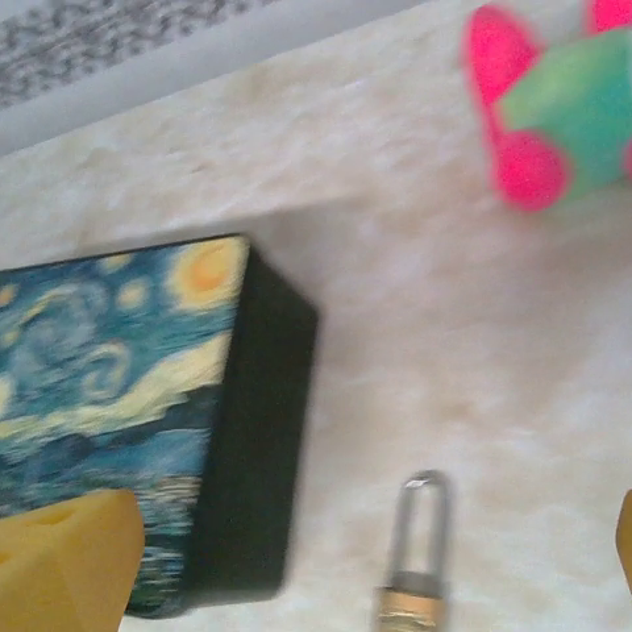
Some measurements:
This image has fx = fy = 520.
how far ahead along the gripper direction is the padlock seen at (415,579)
4.0 inches.

Where does the padlock seen at (415,579) sit laterally compared with the fingertips?
Right: 0.7 inches.

Give the vertical distance between the gripper's pointing direction and the padlock seen at (415,579) in the hand-mounted camera view.
Down: 5.9 inches.

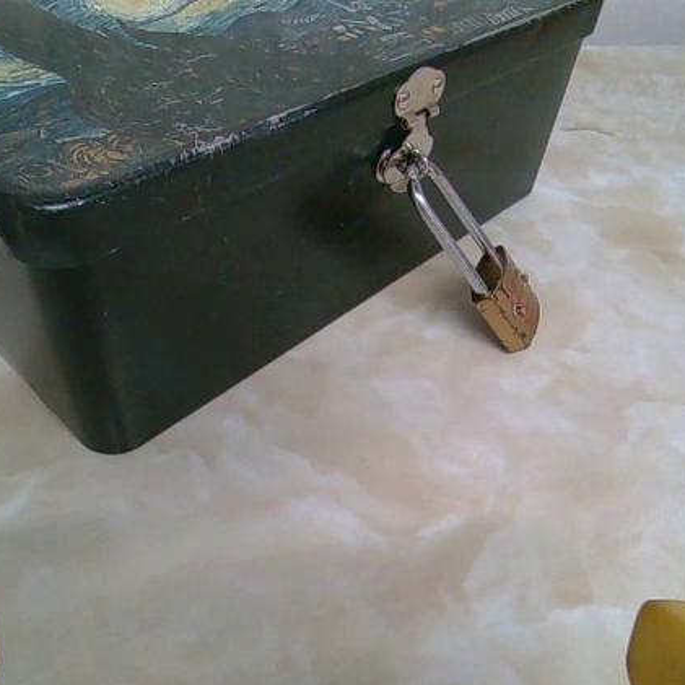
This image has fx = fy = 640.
how far ahead along the gripper direction is the dark painted tin seen at (205,244)
3.7 inches.

Where does the tiny brass padlock seen at (508,296) sit laterally compared with the fingertips?
Right: 2.6 inches.

Give the vertical distance between the gripper's pointing direction and the dark painted tin seen at (205,244) in the hand-mounted camera view.
Up: 1.4 inches.

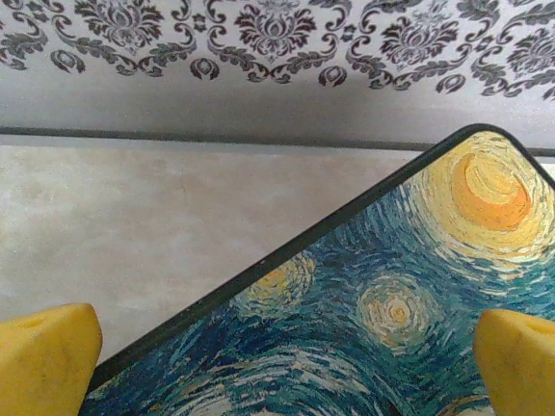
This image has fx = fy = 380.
how far ahead along the gripper direction is the tin lid seen at (406,310)
0.3 inches.

Where does the tin lid seen at (406,310) sit laterally compared with the fingertips?
Right: 1.3 inches.

